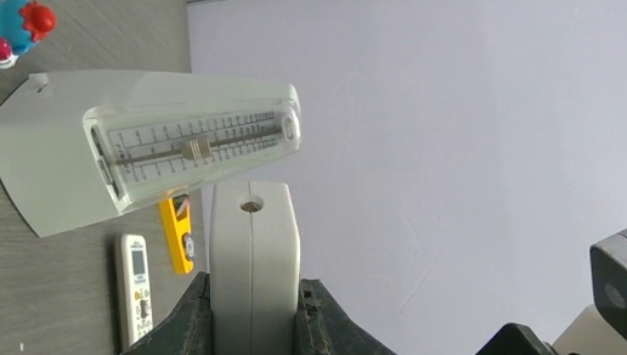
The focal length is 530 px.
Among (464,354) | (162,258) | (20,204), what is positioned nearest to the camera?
(20,204)

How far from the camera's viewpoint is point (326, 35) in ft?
3.08

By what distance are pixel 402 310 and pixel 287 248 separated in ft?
2.59

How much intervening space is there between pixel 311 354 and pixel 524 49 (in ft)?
3.04

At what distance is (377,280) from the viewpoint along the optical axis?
2.849ft

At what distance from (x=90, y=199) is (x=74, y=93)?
0.244ft

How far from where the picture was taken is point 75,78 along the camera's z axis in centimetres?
37.8

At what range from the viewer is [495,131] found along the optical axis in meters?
0.90

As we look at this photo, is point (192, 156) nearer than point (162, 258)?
Yes

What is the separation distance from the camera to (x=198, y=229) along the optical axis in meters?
0.82

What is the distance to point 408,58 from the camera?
0.93 meters

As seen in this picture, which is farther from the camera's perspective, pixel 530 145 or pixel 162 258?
pixel 530 145

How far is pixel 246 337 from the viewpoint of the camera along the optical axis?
0.11 meters

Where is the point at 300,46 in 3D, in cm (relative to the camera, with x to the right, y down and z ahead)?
(-2.4, -22.6, 93.7)

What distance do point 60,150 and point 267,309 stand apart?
0.879ft

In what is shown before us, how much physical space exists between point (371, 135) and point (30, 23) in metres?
0.68

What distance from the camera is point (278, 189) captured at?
12.9 centimetres

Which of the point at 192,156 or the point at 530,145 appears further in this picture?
the point at 530,145

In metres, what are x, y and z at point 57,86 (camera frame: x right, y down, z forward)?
(-0.182, -0.064, 0.365)

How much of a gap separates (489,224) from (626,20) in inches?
15.81

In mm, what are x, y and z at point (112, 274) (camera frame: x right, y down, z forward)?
(-191, 92, 480)

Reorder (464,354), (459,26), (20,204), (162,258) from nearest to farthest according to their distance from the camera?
(20,204) → (162,258) → (464,354) → (459,26)

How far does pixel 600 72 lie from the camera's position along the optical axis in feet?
2.97
